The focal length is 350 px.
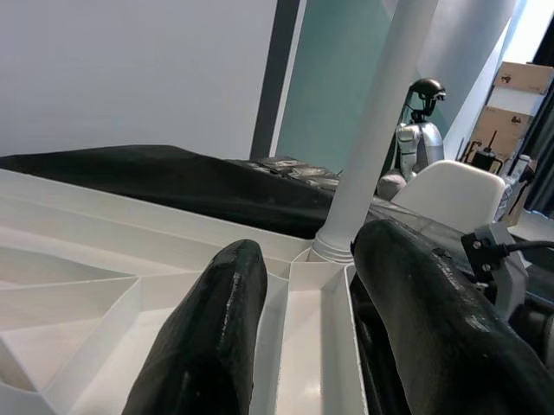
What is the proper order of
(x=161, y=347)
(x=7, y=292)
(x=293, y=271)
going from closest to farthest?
(x=161, y=347), (x=7, y=292), (x=293, y=271)

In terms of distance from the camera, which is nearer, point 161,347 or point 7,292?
point 161,347

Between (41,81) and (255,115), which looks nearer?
(41,81)

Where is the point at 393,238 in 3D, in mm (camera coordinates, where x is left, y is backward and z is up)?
(-27, -85, -8)

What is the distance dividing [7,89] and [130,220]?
0.995 feet

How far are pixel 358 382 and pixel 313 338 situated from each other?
0.057 metres

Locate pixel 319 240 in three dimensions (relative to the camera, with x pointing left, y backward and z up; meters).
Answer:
(-0.036, -0.323, -0.031)

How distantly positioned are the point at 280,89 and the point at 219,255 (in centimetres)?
87.7

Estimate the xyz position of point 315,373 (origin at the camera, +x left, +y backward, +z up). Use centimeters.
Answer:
(-2.2, -21.7, -10.4)

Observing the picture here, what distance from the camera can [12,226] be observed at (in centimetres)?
28.7

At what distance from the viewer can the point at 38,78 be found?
473mm

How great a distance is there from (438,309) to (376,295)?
0.025 meters

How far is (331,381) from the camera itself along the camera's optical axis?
0.213 m

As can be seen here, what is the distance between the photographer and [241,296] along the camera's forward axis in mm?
70

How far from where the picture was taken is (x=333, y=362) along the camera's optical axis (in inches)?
8.90

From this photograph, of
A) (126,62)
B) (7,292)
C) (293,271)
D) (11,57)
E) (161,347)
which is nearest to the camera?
(161,347)

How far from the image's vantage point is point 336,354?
0.759ft

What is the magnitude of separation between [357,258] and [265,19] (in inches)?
33.38

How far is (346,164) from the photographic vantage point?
12.36 inches

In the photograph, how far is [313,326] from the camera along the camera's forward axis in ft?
0.836

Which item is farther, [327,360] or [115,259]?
[115,259]

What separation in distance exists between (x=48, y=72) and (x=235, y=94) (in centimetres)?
40.5

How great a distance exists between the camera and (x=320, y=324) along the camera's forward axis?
258mm
